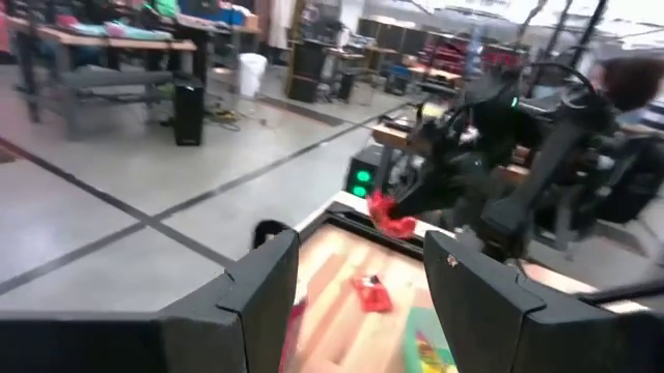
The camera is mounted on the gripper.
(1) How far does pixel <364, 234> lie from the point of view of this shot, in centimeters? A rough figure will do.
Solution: I'd estimate 78 centimeters.
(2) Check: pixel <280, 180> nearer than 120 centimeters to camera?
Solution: No
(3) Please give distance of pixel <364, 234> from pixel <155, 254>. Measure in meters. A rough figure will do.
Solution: Around 1.55 meters, point to point.
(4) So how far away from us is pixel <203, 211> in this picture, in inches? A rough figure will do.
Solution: It's about 92 inches away.
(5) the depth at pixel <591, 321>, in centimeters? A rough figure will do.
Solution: Looks like 5 centimeters.
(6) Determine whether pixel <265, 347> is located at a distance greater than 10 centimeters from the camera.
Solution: No
